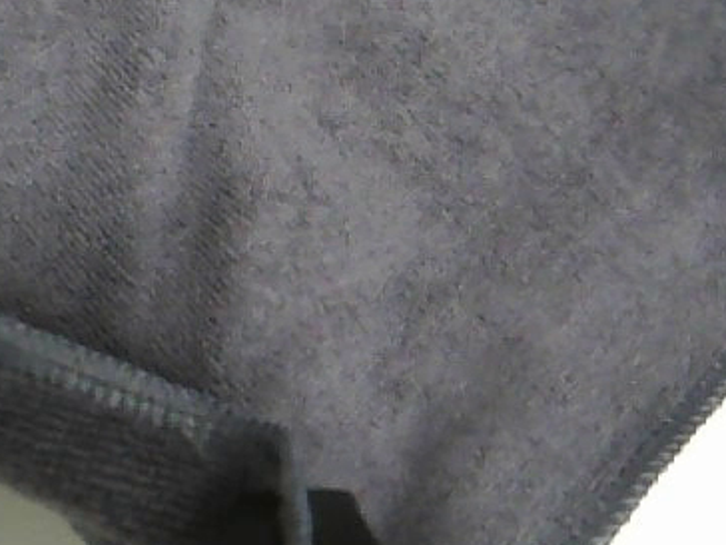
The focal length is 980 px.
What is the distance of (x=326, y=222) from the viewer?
6.84 inches

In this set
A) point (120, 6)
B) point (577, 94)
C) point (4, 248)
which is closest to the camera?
point (4, 248)

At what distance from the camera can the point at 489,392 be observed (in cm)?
17.4

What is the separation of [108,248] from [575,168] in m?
0.094

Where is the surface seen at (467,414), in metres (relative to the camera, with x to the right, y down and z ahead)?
(0.018, 0.024, 0.171)

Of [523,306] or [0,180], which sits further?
[523,306]

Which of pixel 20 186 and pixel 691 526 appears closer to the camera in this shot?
pixel 20 186

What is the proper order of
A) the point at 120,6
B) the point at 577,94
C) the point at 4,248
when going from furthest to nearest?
1. the point at 577,94
2. the point at 120,6
3. the point at 4,248

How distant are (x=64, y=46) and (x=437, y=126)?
0.071 metres

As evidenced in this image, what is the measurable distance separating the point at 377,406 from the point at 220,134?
0.055m

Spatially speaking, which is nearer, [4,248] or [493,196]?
[4,248]

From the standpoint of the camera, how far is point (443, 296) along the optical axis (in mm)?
178

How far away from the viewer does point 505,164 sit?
0.194 m

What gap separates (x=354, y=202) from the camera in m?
0.178

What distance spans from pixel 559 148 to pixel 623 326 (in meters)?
0.038

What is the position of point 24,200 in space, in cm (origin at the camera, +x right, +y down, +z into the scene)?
(-5.4, -1.2, 15.6)

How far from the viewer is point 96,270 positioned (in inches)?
6.10

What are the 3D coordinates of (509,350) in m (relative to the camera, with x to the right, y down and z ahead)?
(0.026, 0.014, 0.178)

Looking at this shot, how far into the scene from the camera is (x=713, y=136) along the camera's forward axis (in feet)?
0.699

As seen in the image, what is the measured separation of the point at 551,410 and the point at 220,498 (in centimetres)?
7.6

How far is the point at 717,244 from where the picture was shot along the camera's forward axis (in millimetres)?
202

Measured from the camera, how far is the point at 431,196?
0.608ft

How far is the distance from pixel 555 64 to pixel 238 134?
2.83 inches
